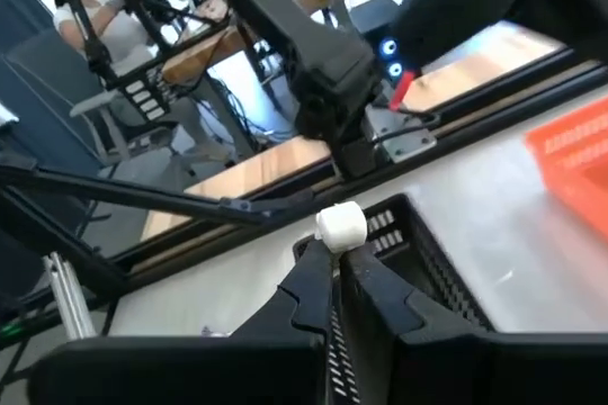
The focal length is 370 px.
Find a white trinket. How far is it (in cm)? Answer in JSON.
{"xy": [341, 225], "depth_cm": 10.1}
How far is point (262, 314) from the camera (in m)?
0.065
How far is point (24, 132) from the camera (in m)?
2.727
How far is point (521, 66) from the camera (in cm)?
44.0
